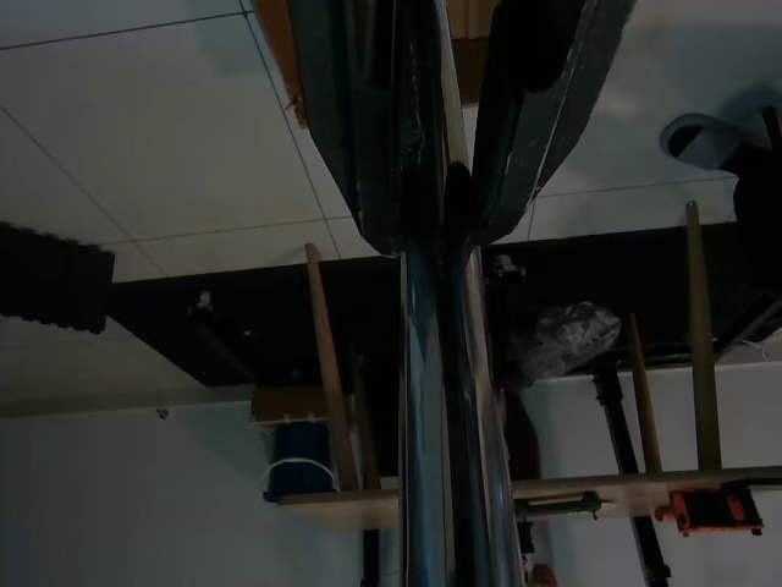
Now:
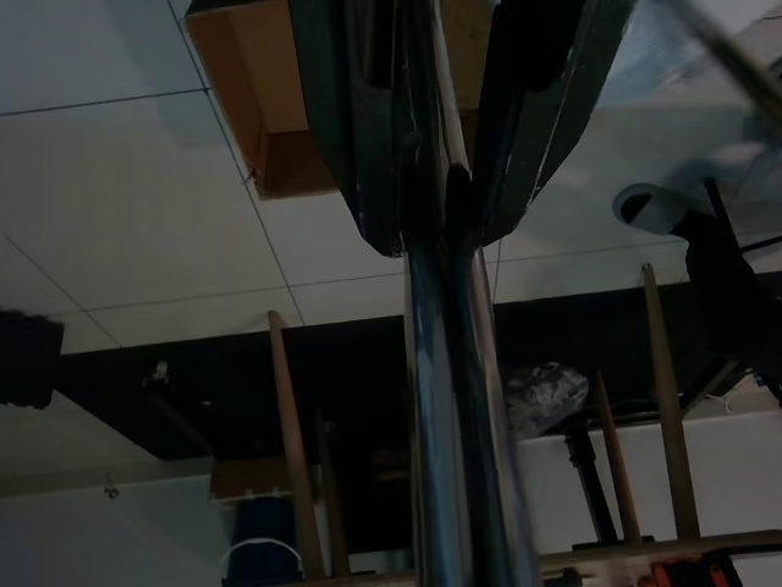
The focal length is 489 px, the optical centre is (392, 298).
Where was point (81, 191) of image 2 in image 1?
[126, 121]
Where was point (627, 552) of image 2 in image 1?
[647, 479]
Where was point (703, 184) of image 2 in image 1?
[761, 114]
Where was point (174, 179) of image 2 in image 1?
[214, 108]
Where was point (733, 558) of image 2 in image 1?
[752, 489]
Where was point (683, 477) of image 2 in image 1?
[710, 414]
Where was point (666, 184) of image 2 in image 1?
[720, 114]
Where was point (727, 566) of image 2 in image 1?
[745, 497]
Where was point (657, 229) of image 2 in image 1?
[706, 163]
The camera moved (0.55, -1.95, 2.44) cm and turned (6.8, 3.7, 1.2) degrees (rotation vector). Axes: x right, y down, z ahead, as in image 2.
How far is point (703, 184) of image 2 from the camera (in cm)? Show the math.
In image 1: (761, 114)
Lens distortion: small
Corrected for the turn = (761, 114) rotated by (-6.8, -3.7, -1.2) degrees = (699, 177)
Shift in y = 177 - 184 = -7 px, too small to triangulate
Depth by eye ≈ 104.9 cm
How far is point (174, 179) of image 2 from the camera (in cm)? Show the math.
In image 1: (214, 108)
Lens distortion: small
Corrected for the turn = (214, 108) rotated by (-6.8, -3.7, -1.2) degrees = (182, 172)
Shift in x = 182 - 174 = 8 px, too small to triangulate
Depth by eye ≈ 93.4 cm
